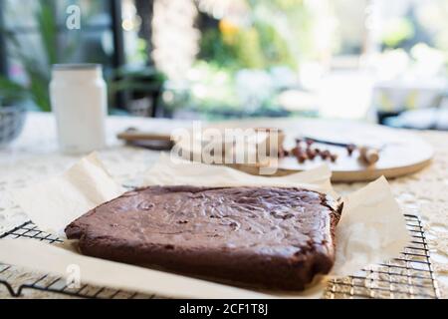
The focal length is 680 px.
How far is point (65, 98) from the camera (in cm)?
89.4
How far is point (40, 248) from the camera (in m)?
0.58
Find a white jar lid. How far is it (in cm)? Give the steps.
Position in the image: (77, 67)
Endpoints: (53, 67), (102, 66)
Apparent size = √((102 − 53)² + (67 − 66)²) = 49 px
Real size ≈ 6.4 cm
Distance = focal length × real size / apparent size = 680 × 6.4 / 49 = 88.8 cm
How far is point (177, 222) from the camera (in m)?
0.61
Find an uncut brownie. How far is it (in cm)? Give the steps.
Position in the image: (217, 232)
Endpoints: (68, 226), (333, 238)
Apparent size = √((333 − 68)² + (238 − 226)²) = 265 px
Real size ≈ 23.1 cm
Distance = focal length × real size / apparent size = 680 × 23.1 / 265 = 59.3 cm
